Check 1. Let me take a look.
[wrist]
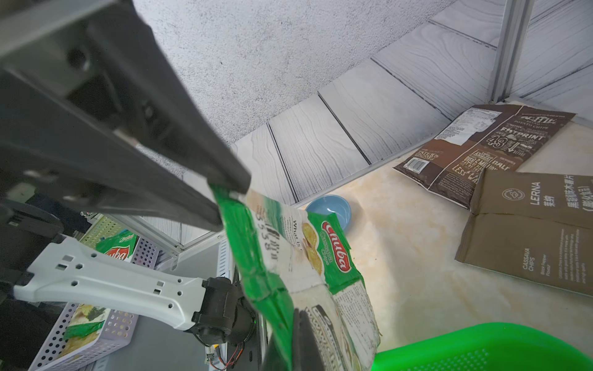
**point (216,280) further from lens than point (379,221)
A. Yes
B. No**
B.

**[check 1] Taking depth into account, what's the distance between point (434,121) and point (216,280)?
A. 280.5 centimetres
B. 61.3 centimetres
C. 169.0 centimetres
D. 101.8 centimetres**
B.

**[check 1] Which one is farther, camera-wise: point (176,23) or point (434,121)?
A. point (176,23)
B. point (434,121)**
B.

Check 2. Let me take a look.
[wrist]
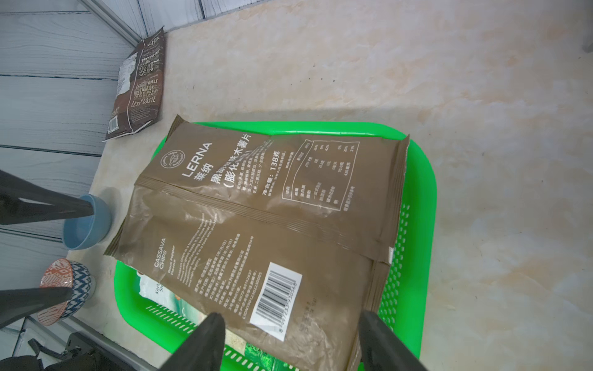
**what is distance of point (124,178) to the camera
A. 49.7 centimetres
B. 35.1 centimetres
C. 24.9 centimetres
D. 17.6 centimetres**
A.

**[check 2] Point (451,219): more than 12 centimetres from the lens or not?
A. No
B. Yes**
B.

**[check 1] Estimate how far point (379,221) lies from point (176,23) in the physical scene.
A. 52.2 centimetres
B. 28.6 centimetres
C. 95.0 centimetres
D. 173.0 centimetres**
A.

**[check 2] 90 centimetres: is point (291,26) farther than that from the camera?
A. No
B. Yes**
A.

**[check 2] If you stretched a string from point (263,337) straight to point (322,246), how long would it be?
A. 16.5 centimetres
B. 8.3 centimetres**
B.

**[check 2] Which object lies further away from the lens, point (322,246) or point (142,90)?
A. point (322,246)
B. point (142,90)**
B.

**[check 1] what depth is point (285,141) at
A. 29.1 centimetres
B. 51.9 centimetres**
B.

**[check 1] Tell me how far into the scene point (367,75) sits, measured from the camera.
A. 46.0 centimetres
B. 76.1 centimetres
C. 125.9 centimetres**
A.

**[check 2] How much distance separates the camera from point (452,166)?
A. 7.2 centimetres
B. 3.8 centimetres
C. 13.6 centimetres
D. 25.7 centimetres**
D.

